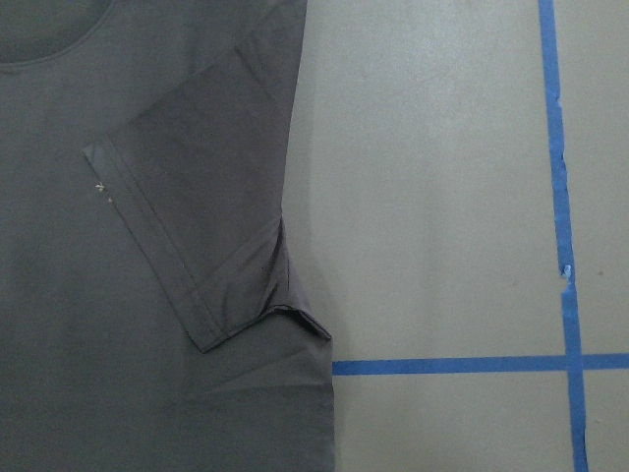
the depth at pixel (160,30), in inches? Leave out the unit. 13.3
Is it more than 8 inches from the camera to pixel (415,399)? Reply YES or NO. YES
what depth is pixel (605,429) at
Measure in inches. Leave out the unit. 11.4
